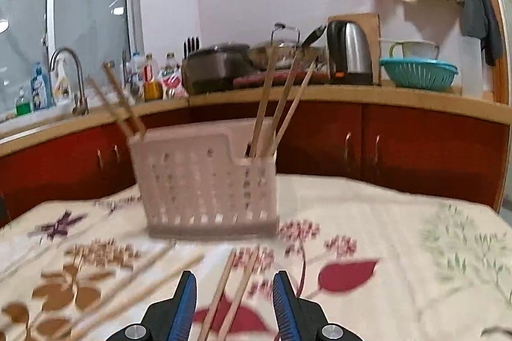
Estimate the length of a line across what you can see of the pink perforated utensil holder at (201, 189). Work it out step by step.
Real size ≈ 17.5 cm
Edges: (139, 187), (275, 175)
Size in pixels = √((275 − 139)² + (187 − 175)²) = 137 px
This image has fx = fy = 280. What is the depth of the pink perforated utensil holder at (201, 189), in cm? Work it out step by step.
Distance = focal length × real size ÷ size in pixels = 280 × 17.5 ÷ 137 = 35.8 cm
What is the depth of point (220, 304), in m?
0.26
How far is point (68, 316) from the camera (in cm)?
24.3
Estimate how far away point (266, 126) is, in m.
0.34
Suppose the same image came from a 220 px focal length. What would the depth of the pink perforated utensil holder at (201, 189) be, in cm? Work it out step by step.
Distance = focal length × real size ÷ size in pixels = 220 × 17.5 ÷ 137 = 28.1 cm
